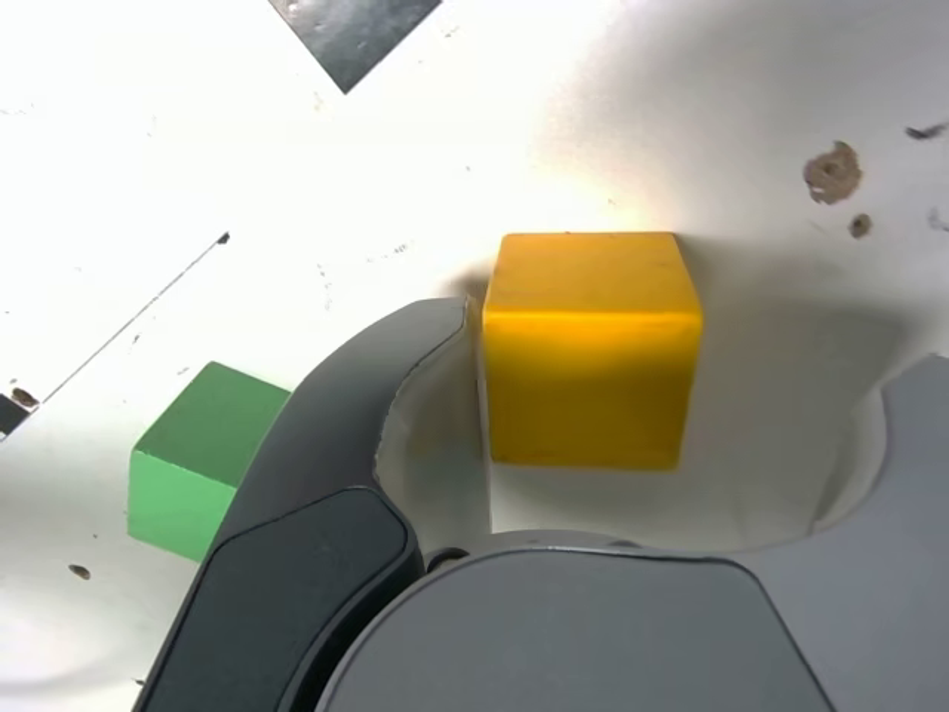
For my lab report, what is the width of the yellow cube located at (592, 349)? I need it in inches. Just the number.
1.5
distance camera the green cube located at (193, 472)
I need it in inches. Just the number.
5.8
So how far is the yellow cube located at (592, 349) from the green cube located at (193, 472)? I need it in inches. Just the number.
4.2
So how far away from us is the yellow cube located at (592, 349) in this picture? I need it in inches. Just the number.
4.2
